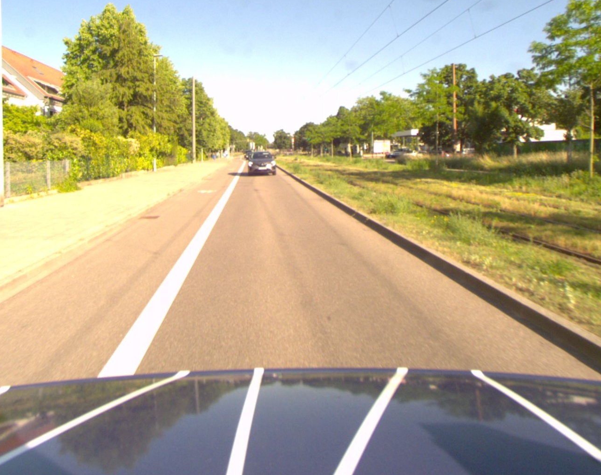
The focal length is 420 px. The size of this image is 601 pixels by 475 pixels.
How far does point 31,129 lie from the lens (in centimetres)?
3056

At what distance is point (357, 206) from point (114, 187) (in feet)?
38.1

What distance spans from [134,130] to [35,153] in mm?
10802

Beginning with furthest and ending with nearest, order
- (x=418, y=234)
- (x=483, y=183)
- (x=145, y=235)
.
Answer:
(x=483, y=183)
(x=145, y=235)
(x=418, y=234)

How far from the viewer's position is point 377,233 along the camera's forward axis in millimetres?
8374

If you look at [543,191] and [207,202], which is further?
[543,191]

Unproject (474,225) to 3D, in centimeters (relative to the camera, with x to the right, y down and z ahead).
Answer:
(355, -33, 930)

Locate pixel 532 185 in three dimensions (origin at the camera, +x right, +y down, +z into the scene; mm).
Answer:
(8063, -1940, 15726)

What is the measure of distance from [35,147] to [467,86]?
50.5m

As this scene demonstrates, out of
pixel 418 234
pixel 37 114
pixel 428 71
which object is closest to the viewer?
pixel 418 234

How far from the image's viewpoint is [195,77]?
47697mm

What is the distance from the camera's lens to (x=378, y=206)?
11.5 m

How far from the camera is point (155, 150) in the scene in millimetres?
28642

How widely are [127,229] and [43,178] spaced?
7.69 m

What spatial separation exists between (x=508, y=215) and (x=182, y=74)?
1635 inches

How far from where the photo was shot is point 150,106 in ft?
93.1

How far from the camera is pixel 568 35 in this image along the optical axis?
13607 millimetres

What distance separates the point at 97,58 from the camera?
29.9 metres

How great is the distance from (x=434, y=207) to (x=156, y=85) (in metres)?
23.0

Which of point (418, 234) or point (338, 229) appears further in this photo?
point (338, 229)

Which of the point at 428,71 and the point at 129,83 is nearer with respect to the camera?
the point at 428,71

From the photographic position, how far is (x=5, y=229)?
859 cm

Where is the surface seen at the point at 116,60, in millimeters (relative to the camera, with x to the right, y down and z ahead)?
(-14407, -13543, 29847)
